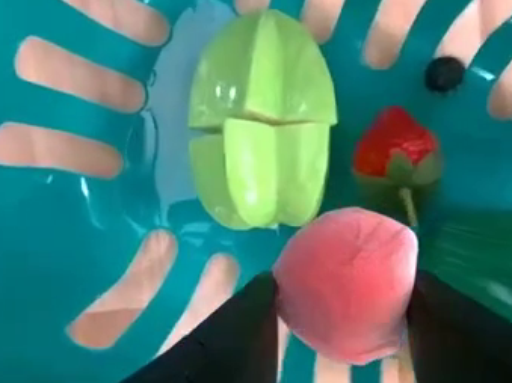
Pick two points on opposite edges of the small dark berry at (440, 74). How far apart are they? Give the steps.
Real size ≈ 1.4 cm
Endpoints: (425, 74), (464, 74)
Size in the image = 464 − 425 = 39 px
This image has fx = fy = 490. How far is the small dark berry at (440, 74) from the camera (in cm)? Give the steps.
Depth = focal length × real size ÷ size in the image = 490 × 1.4 ÷ 39 = 17.6 cm
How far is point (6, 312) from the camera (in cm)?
13.2
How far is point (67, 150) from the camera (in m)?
0.172
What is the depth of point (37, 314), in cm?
14.0
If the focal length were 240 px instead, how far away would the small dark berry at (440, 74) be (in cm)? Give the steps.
Depth = focal length × real size ÷ size in the image = 240 × 1.4 ÷ 39 = 8.6 cm
